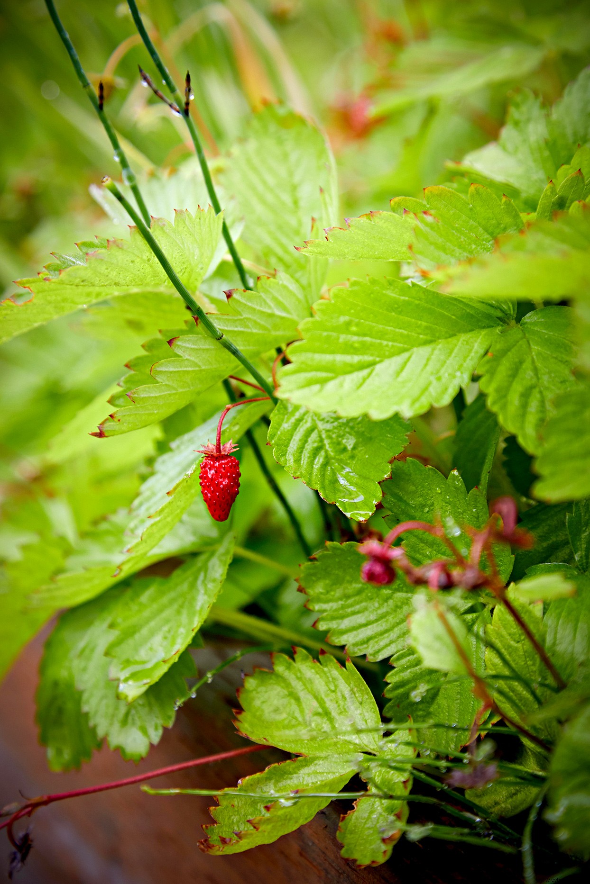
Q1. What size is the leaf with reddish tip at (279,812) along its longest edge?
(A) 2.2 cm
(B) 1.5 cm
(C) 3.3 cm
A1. (C)

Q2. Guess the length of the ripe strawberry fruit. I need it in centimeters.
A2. 1.3 cm.

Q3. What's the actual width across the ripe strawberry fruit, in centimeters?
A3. 0.7 cm.

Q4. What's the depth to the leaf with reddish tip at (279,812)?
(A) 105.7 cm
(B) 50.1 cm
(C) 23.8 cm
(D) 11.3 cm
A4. (D)

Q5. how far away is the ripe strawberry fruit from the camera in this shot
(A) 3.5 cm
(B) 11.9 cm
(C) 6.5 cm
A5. (B)

